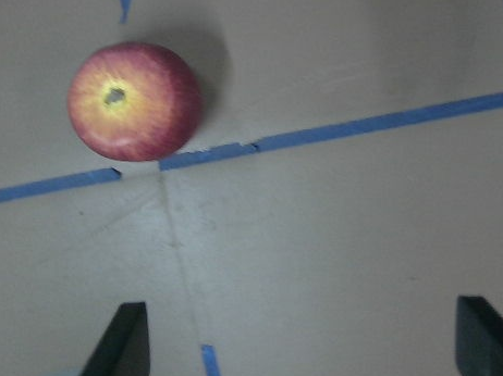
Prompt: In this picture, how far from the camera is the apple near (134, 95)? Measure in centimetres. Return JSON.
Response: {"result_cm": 28.9}

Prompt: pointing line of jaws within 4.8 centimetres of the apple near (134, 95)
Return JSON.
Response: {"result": false}

